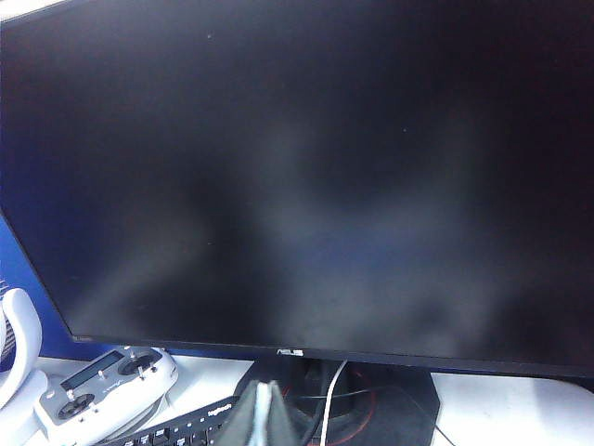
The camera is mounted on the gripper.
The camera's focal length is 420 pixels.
1. The spot at (510, 197) — depth? Give it in centimeters. Just the number.
29.5
2. How far does the spot at (540, 52) lie from the point of view of this shot? Give it in centimeters. Just the number.
24.8
3. depth from camera for the spot at (219, 196)
Give it in centimeters. Just the number.
36.3
4. The spot at (400, 334) or the spot at (507, 210): which one is nearer the camera?
spot at (507, 210)
5. For this image, determine the depth of the spot at (401, 258). Give it in centimeters. Just the number.
34.3
6. Say whether the spot at (372, 22) is located less than 20 cm from the camera that shot this. Yes or no?
no
7. Now find how far the spot at (400, 334) is from the spot at (219, 196). Give it in centimeters. Just the number.
20.3
